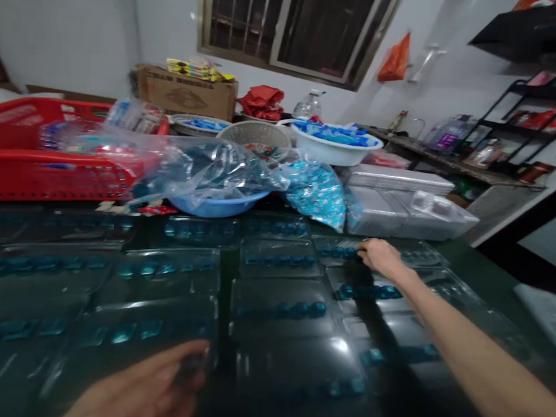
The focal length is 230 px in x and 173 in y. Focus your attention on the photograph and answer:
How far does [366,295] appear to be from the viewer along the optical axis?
0.421 meters

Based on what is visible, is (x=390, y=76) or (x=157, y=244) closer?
(x=157, y=244)

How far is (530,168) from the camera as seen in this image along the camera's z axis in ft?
4.242

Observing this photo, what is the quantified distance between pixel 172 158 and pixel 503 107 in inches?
77.65

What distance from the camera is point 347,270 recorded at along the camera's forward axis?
461 millimetres

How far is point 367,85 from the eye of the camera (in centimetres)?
187.0

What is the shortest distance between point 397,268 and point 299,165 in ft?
1.244

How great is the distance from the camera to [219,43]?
58.82 inches

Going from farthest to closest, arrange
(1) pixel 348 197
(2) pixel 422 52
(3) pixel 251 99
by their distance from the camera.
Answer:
1. (2) pixel 422 52
2. (3) pixel 251 99
3. (1) pixel 348 197

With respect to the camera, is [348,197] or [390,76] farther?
[390,76]

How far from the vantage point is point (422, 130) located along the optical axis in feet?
6.762

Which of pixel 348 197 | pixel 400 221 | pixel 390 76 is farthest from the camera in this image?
pixel 390 76

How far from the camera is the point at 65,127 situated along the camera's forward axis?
583mm

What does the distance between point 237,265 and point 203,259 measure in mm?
59

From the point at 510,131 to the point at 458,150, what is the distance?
340 millimetres

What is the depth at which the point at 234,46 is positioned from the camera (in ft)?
5.037

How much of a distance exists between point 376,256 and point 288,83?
1.915m

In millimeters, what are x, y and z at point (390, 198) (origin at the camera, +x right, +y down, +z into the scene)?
(302, -37, 594)

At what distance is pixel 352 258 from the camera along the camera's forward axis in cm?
49.1

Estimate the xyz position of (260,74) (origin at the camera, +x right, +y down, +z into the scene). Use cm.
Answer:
(-12.8, -134.0, 158.5)

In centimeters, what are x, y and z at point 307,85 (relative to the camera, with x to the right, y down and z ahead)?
(24.4, -138.5, 177.0)

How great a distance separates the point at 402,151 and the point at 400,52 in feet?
3.546

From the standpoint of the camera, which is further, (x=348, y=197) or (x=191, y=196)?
(x=348, y=197)
